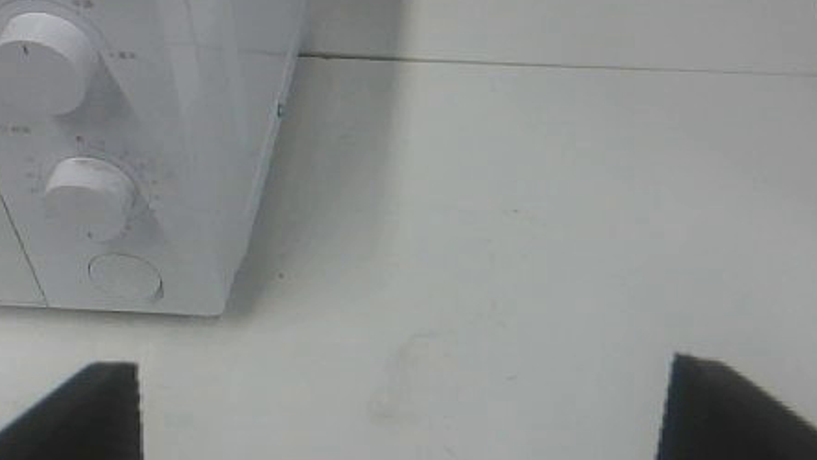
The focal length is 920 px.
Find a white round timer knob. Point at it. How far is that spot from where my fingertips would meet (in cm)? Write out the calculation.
Where the fingertips would meet: pixel (400, 427), depth ≈ 12.0 cm
White round timer knob: pixel (91, 195), depth ≈ 39.3 cm
Forward = object depth − fingertip depth = 39.3 − 12.0 = 27.3 cm
Right of the fingertips ≈ -13.1 cm
Down from the fingertips ≈ -2.8 cm
Total distance = √(forward² + right² + down²) = √(27.3² + (-13.1)² + (-2.8)²) = 30.4 cm
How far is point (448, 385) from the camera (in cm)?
46.5
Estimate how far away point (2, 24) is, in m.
0.353
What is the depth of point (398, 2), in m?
0.708
